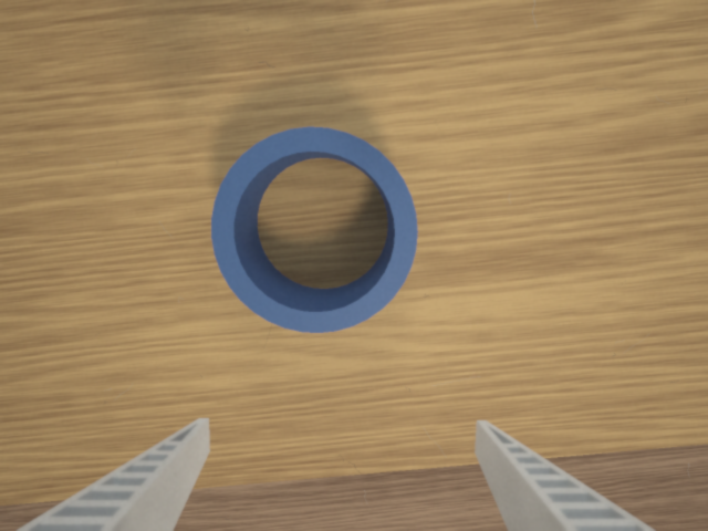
Is the surface at [578, 179] further back in the scene than the surface at [226, 481]? Yes or no?
Answer: no
Along the viewing direction, how far away is the surface at [115, 257]?
Answer: around 0.254 m
What's the camera's distance to the surface at [556, 242]?
Answer: around 0.250 m
I want to know how far the surface at [60, 280] is from the camera.
Answer: around 0.257 m
Along the viewing direction, how far away is the surface at [634, 210]?
Answer: around 0.246 m
